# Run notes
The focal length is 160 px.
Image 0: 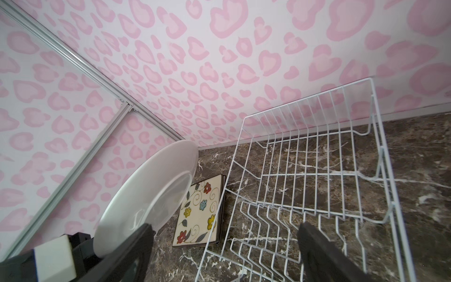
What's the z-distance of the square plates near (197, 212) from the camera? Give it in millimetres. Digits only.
569
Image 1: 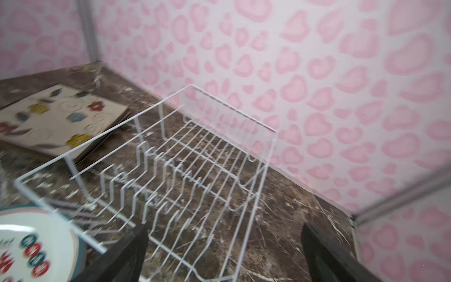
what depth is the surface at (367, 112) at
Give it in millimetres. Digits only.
405
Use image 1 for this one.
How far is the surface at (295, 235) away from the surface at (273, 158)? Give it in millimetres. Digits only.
242
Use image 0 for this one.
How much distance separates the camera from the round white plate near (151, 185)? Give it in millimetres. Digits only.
203
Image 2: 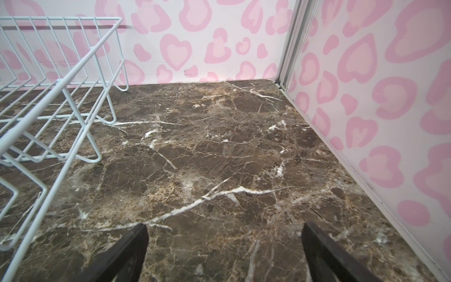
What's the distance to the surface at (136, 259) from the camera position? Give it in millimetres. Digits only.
84
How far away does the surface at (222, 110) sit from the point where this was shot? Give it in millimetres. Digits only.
326
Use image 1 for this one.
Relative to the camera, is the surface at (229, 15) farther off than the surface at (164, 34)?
Nope.
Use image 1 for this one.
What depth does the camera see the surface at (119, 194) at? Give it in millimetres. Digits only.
353
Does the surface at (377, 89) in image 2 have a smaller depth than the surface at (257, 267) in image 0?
Yep.
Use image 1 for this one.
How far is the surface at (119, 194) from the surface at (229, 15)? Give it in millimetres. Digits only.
501
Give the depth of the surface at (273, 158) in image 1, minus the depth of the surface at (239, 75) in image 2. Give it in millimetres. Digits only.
134
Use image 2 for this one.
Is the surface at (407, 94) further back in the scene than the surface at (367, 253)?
Yep.
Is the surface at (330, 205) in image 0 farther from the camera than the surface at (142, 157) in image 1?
Nope.
